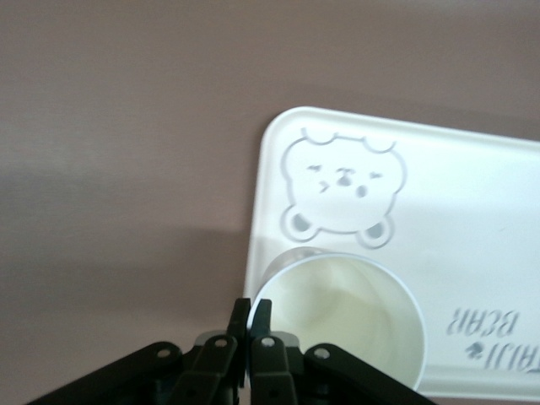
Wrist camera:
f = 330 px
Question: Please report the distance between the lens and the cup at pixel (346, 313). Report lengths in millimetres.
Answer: 206 millimetres from the camera.

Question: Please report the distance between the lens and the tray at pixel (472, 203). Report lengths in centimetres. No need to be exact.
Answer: Approximately 28 centimetres.

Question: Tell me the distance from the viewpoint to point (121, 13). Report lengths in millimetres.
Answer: Estimated at 239 millimetres.

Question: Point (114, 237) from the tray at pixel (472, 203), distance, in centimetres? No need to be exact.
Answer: Around 29 centimetres, point to point.

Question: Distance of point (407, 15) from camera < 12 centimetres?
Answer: No.

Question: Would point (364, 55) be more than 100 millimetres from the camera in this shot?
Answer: Yes.

